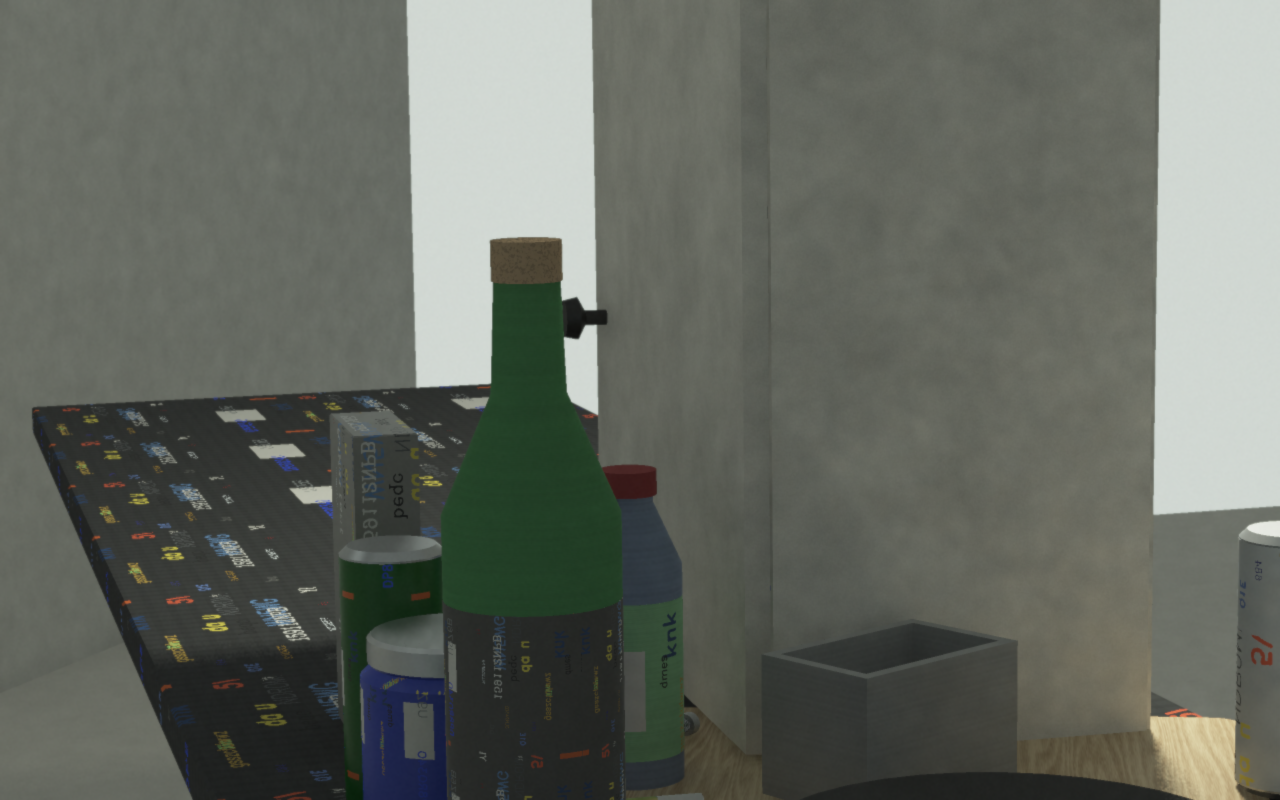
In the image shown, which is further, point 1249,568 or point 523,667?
point 1249,568

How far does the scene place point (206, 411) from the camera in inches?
108.23

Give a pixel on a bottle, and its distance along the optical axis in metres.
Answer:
(532, 568), 1.061 metres

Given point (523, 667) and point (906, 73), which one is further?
point (906, 73)

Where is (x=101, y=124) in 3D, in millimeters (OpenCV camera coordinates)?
(-1045, -535, 5062)

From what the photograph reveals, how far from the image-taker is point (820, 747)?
129.7cm

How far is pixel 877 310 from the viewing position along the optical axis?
137.4cm

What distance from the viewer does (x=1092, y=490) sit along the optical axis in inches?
55.74

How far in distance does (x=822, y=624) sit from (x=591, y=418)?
1283 millimetres

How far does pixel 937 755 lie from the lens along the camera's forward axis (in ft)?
4.295

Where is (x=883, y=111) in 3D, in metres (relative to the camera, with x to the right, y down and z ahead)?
(0.127, -0.150, 1.360)

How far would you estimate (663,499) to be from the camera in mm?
1552

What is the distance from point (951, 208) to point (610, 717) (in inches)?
16.18

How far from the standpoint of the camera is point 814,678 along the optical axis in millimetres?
1295

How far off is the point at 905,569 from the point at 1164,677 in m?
3.536

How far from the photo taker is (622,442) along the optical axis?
5.426 feet

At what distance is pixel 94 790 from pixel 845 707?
3.088 m

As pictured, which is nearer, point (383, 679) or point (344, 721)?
point (383, 679)
